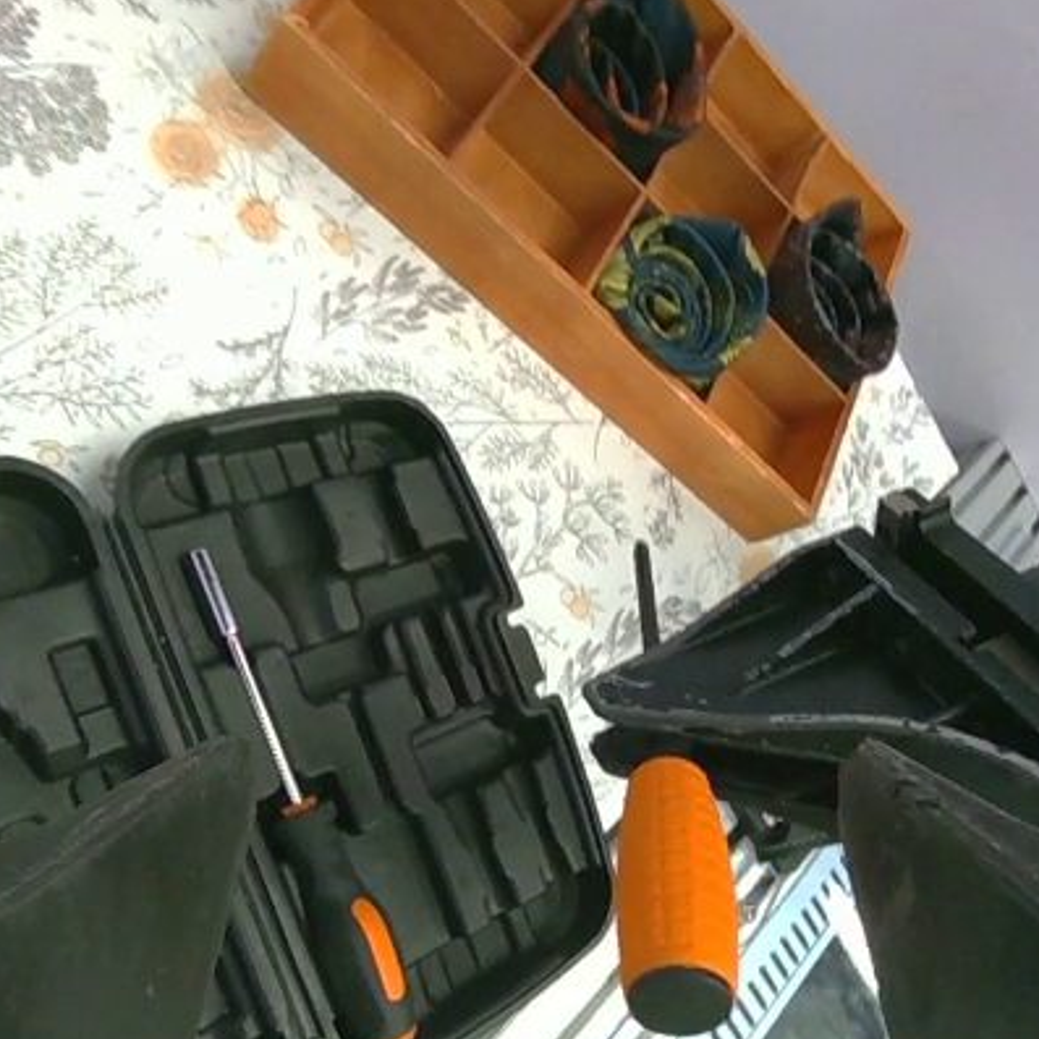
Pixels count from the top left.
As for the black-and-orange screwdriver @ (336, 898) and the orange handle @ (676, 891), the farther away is the black-and-orange screwdriver.
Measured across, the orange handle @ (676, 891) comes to 2.5 centimeters.
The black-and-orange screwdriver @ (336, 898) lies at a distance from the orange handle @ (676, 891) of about 19.5 centimeters.
